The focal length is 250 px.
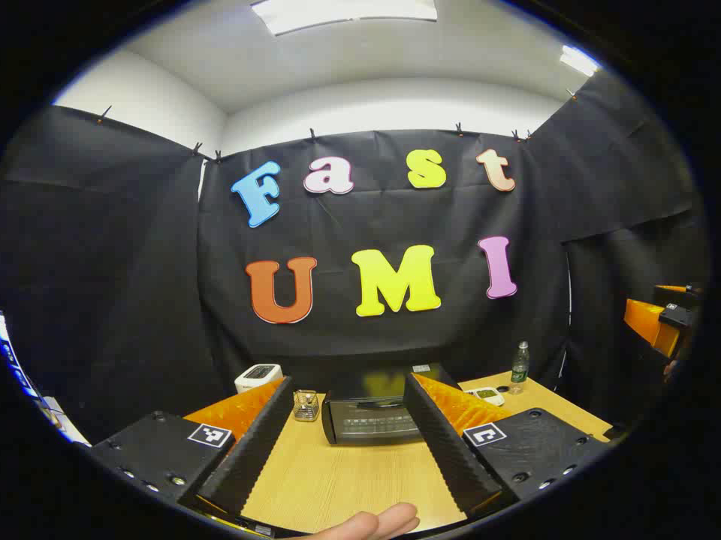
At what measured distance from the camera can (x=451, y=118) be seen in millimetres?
1097

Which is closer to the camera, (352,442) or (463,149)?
(352,442)

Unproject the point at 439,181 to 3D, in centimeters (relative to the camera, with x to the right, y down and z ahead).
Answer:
(36.1, -45.8, 97.8)

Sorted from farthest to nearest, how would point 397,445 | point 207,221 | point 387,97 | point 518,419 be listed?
point 387,97, point 207,221, point 397,445, point 518,419

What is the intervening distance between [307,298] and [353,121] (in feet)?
3.993

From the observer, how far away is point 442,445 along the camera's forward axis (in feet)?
0.235

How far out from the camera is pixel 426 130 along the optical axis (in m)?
1.022

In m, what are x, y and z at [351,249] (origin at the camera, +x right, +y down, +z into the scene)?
(-0.034, -0.092, 0.936)

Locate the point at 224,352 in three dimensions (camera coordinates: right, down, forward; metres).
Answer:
(-0.599, 0.413, 0.883)

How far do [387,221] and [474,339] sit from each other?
0.638 m

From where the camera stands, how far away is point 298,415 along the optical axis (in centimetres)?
59.3

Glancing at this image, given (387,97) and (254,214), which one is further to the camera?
(387,97)

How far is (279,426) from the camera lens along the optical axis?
0.100 m

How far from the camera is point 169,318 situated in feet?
2.265

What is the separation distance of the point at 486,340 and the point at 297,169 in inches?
46.20

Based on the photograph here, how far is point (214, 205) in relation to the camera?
94.2 cm

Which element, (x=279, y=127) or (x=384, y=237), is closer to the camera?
(x=384, y=237)

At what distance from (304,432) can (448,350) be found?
1.996ft

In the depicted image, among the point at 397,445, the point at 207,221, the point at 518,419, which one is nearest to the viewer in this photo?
the point at 518,419

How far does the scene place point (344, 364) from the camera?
83.9 centimetres

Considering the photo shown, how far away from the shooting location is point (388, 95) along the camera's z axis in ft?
4.204

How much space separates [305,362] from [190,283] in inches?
23.97

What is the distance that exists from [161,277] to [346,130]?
1287mm
